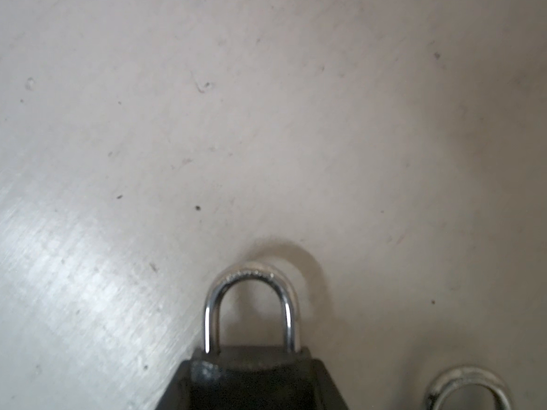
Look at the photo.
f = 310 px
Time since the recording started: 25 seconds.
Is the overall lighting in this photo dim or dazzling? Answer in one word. Dim
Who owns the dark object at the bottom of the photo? The photo can't show who owns it, so I can't tell.
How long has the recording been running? The recording has been running for 25 seconds.
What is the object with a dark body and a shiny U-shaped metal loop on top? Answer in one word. Padlock
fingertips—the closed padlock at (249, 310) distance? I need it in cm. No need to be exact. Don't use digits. two centimetres
